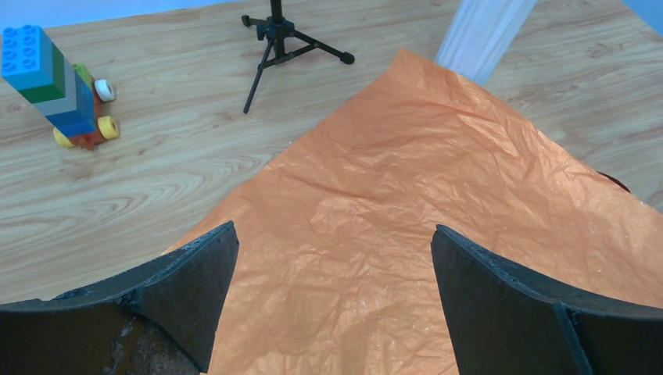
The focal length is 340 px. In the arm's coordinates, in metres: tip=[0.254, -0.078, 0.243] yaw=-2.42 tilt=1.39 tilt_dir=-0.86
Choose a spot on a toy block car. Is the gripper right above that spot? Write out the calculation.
Toy block car: pixel (56, 83)
Spot straight below the gripper: (320, 313)
Error right in the image ≈ -0.276 m
Error up in the image ≈ 0.200 m
Image right, in the arm's axes = (cos(yaw), sin(yaw)) = (cos(-2.42), sin(-2.42)) = (-0.751, -0.661)
Image up, in the arm's axes = (-sin(yaw), cos(yaw)) = (0.661, -0.751)
Move = error right × image right + error up × image up = -0.276 × (-0.751, -0.661) + 0.200 × (0.661, -0.751) = (0.339, 0.032) m
New position = tip + move = (0.254, -0.078) + (0.339, 0.032) = (0.593, -0.046) m
Length of the move = √(0.339² + 0.032²) = 0.341 m
Lined up (within 0.02 m)? 0.341 ≥ 0.02, so no
